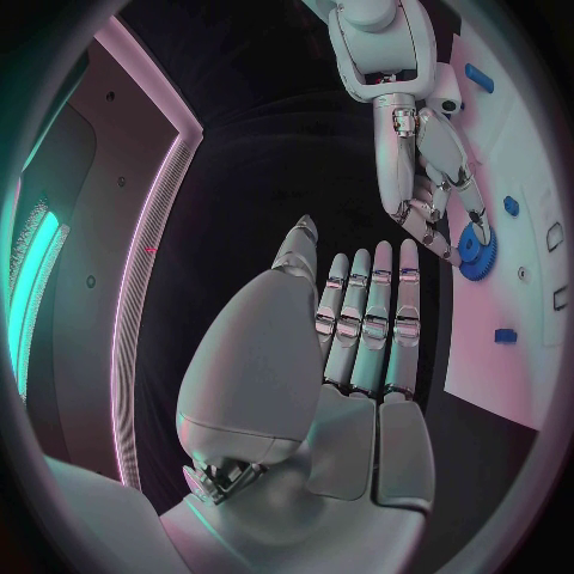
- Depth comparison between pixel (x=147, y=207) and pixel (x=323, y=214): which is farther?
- Pixel (x=147, y=207)
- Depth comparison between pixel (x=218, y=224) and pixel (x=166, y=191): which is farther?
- Pixel (x=166, y=191)
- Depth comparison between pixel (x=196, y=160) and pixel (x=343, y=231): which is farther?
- Pixel (x=196, y=160)
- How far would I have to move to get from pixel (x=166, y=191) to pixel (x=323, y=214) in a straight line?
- 1244mm
